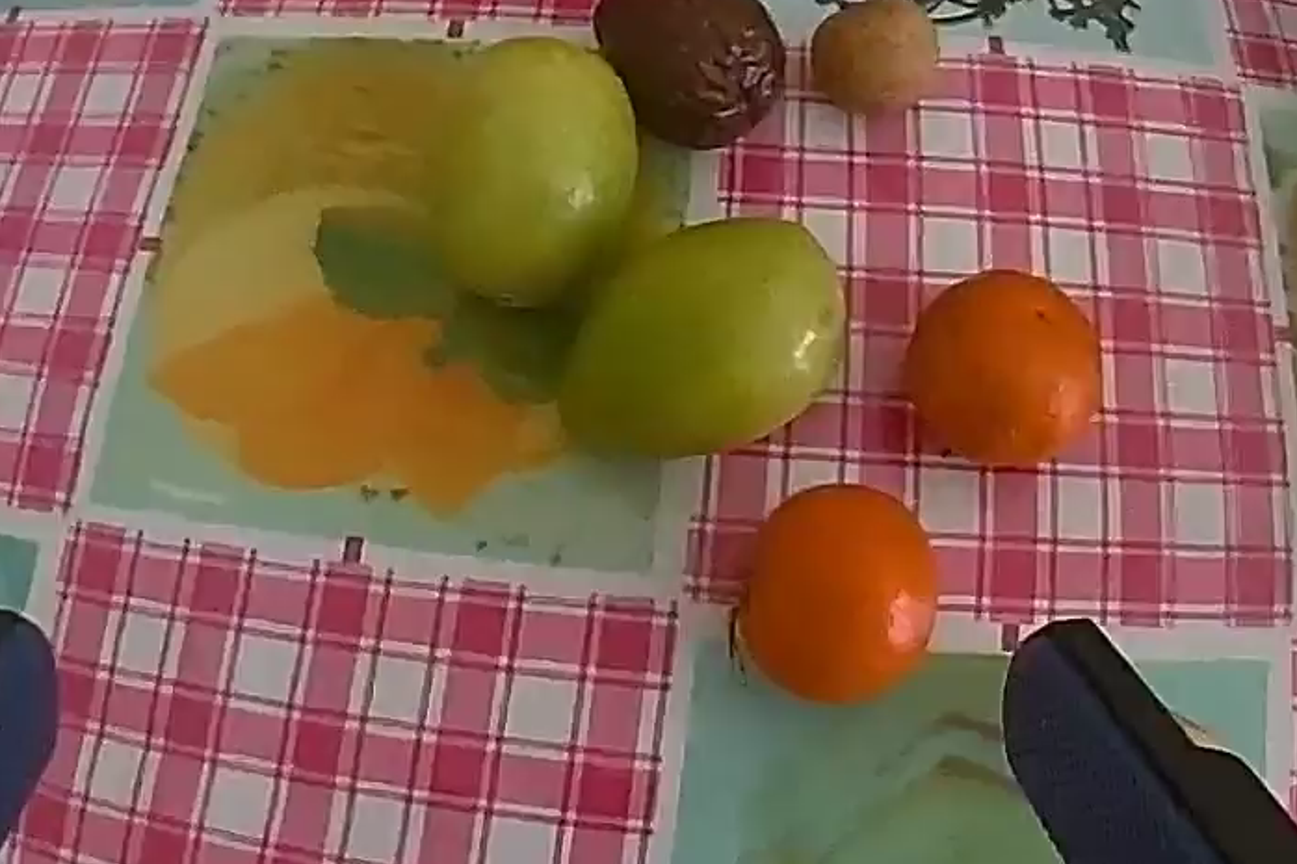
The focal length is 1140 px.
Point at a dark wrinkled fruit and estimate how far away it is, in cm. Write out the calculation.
Location: (692, 45)
Edge pixels: (625, 87), (767, 13)
Apparent span = sqrt((767 - 625)^2 + (87 - 13)^2) = 160 px
Actual span: about 3.2 cm
Distance = focal length * actual span / apparent span = 1140 * 3.2 / 160 = 22.8 cm
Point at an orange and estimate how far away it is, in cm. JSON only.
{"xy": [1002, 365], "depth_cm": 17.9}
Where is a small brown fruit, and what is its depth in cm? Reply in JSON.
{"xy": [877, 45], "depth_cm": 21.5}
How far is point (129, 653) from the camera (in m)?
0.204
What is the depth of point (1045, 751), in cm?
8.8
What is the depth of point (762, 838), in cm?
17.6
